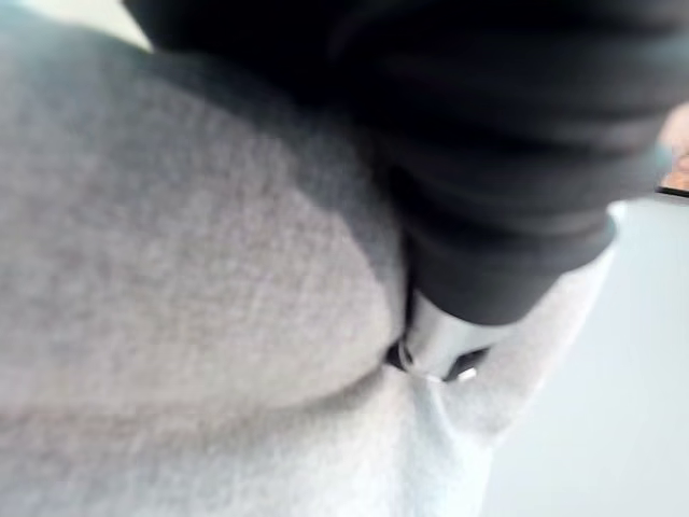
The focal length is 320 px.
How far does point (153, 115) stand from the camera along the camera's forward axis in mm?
55

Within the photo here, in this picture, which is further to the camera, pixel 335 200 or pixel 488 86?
pixel 335 200

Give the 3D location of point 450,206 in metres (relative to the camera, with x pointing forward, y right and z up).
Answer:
(0.061, 0.018, 0.012)

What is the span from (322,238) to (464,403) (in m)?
0.076

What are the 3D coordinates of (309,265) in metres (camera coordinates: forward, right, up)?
(0.069, -0.009, 0.001)

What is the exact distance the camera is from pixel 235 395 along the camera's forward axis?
7.2cm

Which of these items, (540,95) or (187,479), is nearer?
(540,95)

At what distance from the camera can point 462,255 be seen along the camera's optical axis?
0.209ft

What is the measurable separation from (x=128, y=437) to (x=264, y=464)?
0.029 m

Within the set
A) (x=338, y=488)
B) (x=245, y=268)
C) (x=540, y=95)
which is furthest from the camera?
(x=338, y=488)

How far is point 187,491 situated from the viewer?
0.222 feet

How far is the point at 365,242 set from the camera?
0.240 feet

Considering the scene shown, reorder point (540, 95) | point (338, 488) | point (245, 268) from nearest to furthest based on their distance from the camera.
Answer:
point (540, 95) < point (245, 268) < point (338, 488)

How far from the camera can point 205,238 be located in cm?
6.0

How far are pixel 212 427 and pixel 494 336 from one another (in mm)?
71

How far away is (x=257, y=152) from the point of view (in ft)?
0.202

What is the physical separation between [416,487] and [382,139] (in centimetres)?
10.1

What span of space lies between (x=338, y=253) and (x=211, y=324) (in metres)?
0.029

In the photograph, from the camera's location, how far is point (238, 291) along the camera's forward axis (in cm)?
6.4

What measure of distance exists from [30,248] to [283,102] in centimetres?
4.8

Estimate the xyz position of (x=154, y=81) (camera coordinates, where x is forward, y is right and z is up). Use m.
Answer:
(0.054, -0.033, 0.031)

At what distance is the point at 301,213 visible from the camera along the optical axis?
66 millimetres
